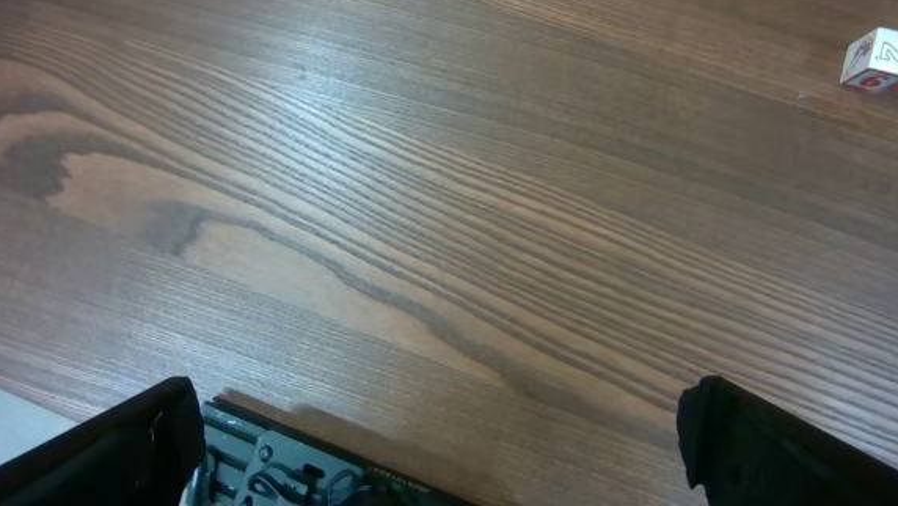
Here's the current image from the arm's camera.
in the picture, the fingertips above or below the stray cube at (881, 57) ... Below
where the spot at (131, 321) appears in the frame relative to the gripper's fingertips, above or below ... Above
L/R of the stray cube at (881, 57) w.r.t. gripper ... Right
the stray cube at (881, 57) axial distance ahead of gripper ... 11.3 in
